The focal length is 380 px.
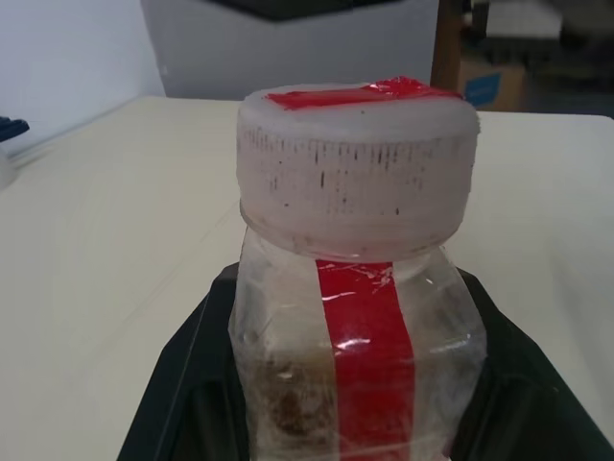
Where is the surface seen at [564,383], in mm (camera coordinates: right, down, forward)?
(41, 25, 60)

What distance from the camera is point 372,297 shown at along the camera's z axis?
0.060m

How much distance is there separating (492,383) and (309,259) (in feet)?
0.117

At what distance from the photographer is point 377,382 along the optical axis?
0.057m

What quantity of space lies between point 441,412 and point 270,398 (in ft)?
0.093

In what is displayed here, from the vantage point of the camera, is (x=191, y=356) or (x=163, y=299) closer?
(x=191, y=356)

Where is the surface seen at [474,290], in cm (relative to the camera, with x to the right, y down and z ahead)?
(3.1, 1.1, 7.1)

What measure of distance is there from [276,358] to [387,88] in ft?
0.161

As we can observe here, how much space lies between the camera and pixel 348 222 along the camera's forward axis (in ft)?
0.188

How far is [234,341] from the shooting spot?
2.45 inches

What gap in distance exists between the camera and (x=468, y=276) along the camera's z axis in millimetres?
73

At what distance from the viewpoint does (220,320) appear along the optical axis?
66 mm

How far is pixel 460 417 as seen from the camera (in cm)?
6.3

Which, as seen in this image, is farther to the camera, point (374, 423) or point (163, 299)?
point (163, 299)

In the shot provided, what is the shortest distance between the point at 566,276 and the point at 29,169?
2.089 ft

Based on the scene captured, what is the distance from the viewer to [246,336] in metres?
0.061

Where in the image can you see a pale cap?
[357,163]
